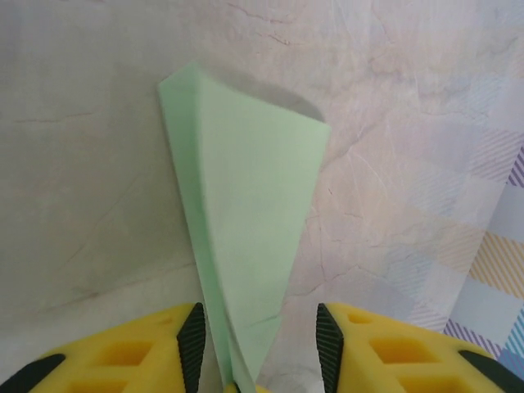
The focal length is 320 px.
Your fingertips get to the paper at (248,155) if you move the hand 0.4 centimeters left, 3.4 centimeters up and 4.8 centimeters forward.
